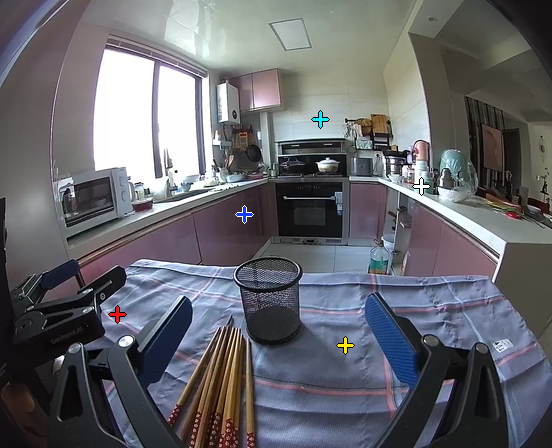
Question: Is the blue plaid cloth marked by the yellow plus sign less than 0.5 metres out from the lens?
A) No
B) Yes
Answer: B

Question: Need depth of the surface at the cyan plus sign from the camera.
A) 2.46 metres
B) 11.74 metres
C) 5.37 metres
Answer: A

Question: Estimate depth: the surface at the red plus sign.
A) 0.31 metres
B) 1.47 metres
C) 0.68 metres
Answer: A

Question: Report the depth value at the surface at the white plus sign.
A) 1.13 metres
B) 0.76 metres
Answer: A

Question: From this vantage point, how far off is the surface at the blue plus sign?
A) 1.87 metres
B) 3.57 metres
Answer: A

